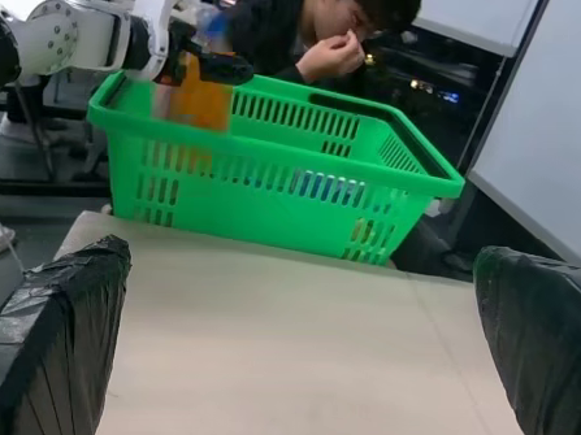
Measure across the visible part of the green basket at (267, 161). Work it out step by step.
Physical size ≈ 37.5 cm
Endpoints: (107, 132), (458, 196)
Size in the image = √((458 - 107)² + (196 - 132)²) = 357 px
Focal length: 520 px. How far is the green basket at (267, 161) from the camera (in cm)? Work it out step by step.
Distance = focal length · physical size / size in the image = 520 · 37.5 / 357 = 54.6 cm
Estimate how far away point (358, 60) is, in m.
0.812
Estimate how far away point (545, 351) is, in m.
0.077
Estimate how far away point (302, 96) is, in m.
0.765
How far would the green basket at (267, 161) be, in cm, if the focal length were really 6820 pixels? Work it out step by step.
Distance = focal length · physical size / size in the image = 6820 · 37.5 / 357 = 716.4 cm
